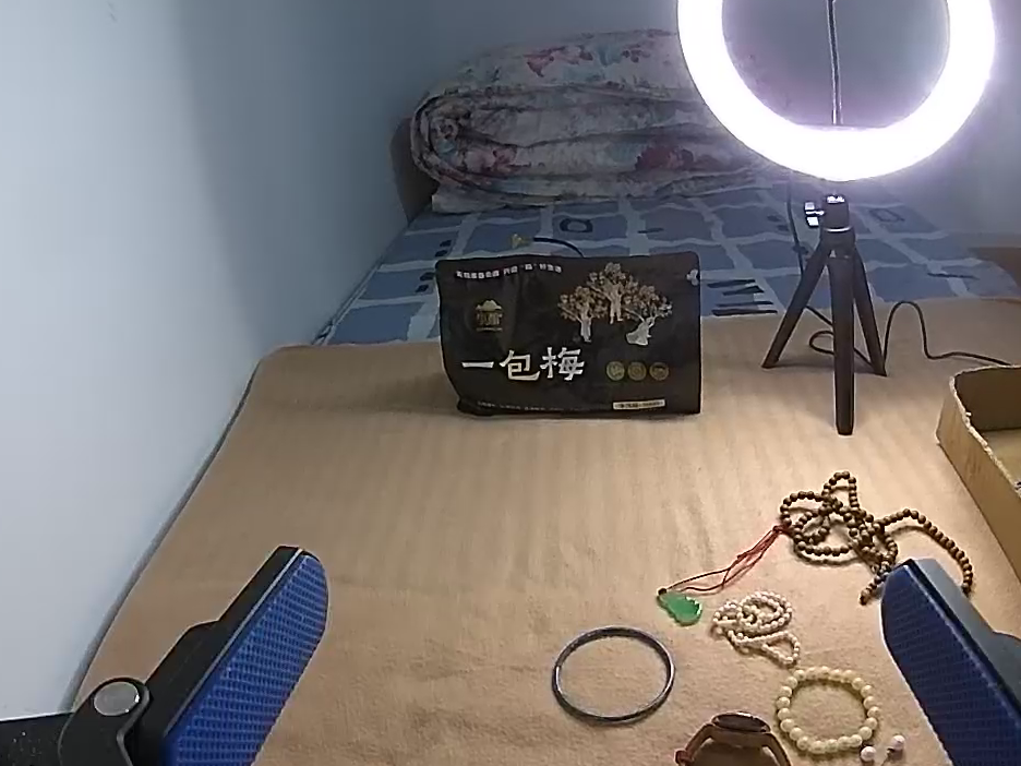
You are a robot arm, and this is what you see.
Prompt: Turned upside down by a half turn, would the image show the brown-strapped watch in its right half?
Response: No.

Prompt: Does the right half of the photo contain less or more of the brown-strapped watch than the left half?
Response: More.

